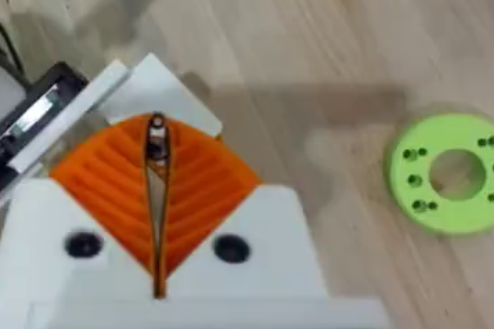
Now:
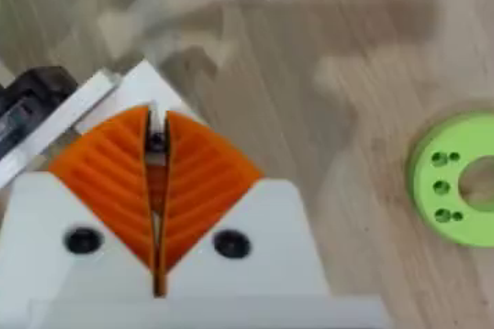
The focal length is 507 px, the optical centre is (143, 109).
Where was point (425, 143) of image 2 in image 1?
[396, 142]
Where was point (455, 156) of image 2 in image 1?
[423, 152]
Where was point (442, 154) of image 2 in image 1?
[411, 150]
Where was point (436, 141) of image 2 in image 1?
[405, 140]
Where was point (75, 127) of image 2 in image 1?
[98, 108]
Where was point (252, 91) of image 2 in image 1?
[242, 107]
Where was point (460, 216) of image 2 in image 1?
[434, 205]
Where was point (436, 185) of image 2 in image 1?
[410, 179]
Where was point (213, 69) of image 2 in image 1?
[207, 90]
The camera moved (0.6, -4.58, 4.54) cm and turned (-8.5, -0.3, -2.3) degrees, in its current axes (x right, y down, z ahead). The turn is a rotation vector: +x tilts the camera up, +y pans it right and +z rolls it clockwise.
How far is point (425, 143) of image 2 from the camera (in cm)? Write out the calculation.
In image 1: (396, 142)
Lens distortion: small
With the camera's turn undone = (396, 142) rotated by (8.5, 0.3, 2.3) degrees = (399, 77)
Disparity in y = 77 - 143 = -66 px
Pixels from centre = 77 - 109 = -32 px
Depth = (focal length * move down - pixels from centre * move ahead) / disparity = (507 * (-4.58) - (-32) * 4.54) / (-66) = (-2322.06 - (-145.28)) / (-66) = -2176.78 / (-66) = 33.0 cm
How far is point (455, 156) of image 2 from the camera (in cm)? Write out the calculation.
In image 1: (423, 152)
Lens distortion: small
With the camera's turn undone = (423, 152) rotated by (8.5, 0.3, 2.3) degrees = (425, 88)
Disparity in y = 88 - 156 = -68 px
Pixels from centre = 88 - 109 = -21 px
Depth = (focal length * move down - pixels from centre * move ahead) / disparity = (507 * (-4.58) - (-21) * 4.54) / (-68) = (-2322.06 - (-95.34)) / (-68) = -2226.72 / (-68) = 32.7 cm
